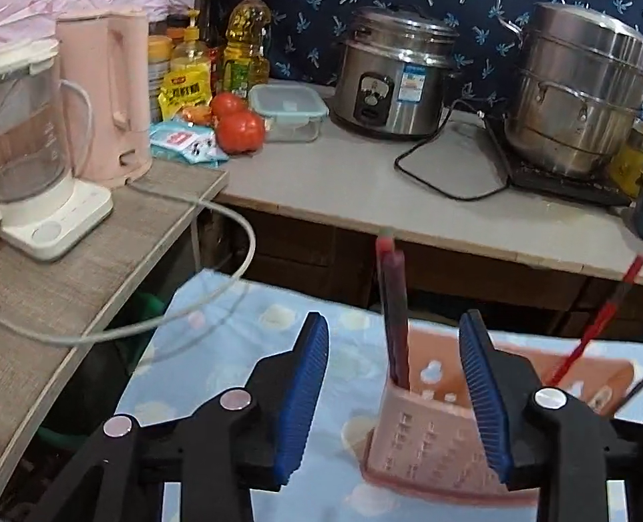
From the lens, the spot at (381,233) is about 57cm away.
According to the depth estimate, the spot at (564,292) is 72cm from the camera.
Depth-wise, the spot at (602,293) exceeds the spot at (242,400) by 64cm.
